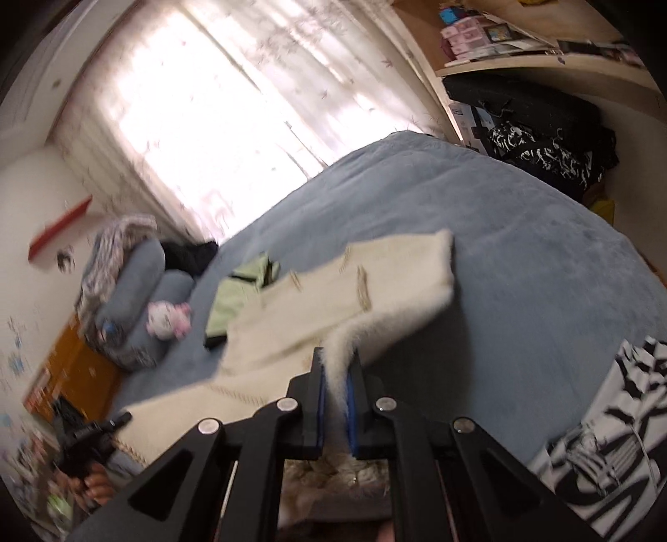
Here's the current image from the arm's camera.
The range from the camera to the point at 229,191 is 148.0 centimetres.
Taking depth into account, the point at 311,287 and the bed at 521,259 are 48.2 centimetres apart.
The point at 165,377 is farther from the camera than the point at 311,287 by 17.2 centimetres.
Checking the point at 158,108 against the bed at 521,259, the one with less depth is the bed at 521,259.
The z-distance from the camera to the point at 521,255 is 34.1 centimetres.
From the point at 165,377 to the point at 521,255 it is 118.1 centimetres.
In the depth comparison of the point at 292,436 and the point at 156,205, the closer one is the point at 292,436.
